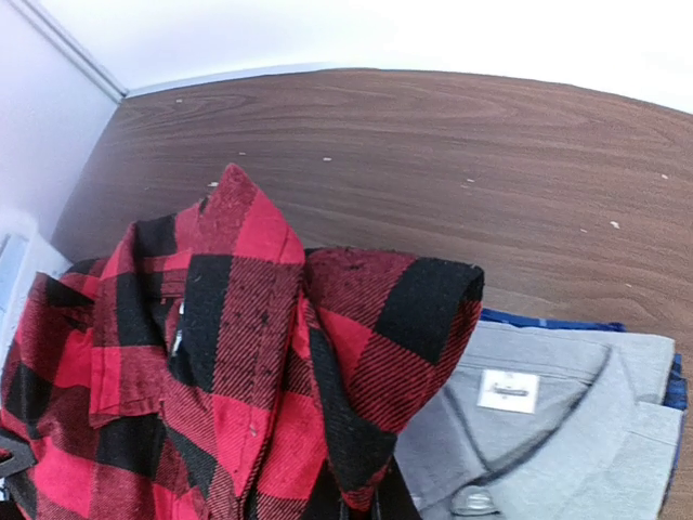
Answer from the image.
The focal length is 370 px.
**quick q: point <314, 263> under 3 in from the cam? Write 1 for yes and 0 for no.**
0

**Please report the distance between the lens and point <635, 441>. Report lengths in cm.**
16.7 cm

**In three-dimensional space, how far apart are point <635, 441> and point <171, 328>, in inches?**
11.1 in

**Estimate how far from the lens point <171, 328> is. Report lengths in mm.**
158 mm

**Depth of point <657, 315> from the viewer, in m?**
0.223 m

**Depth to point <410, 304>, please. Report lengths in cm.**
8.6 cm

